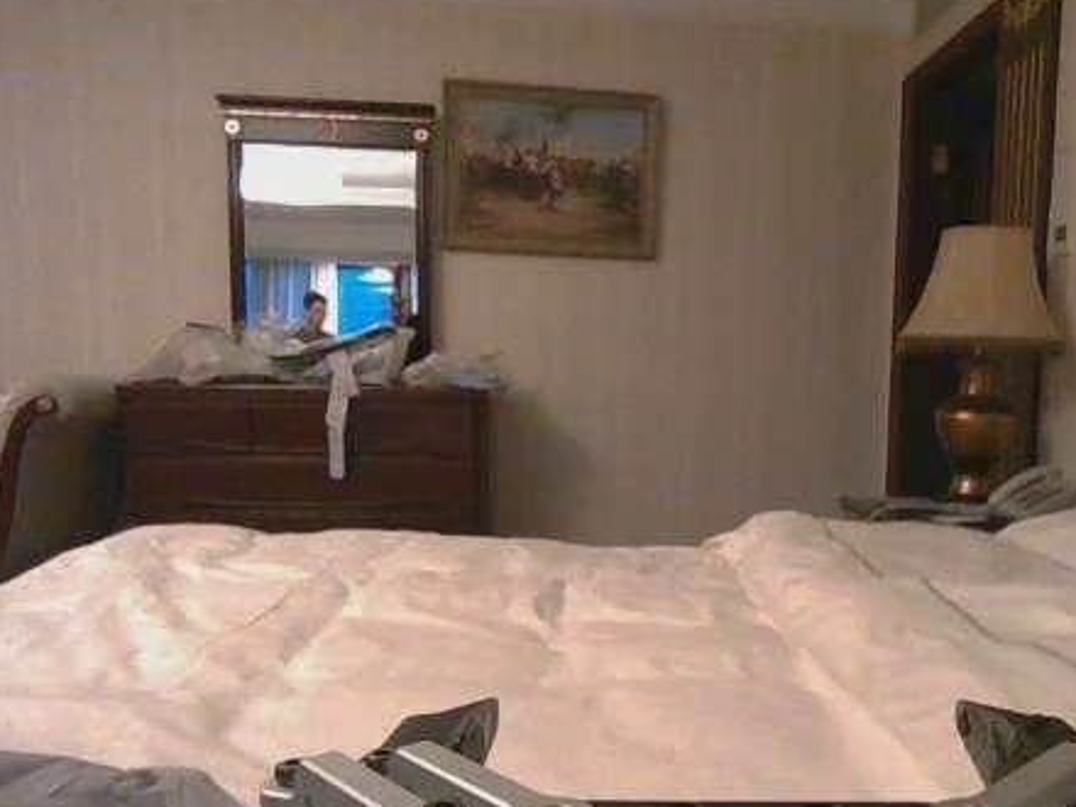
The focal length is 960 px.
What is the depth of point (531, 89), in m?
3.605
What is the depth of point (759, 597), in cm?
137.3
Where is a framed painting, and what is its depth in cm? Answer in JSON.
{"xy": [551, 167], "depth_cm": 364.6}
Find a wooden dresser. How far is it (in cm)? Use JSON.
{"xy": [213, 453], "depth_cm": 312.0}
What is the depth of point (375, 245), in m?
3.553
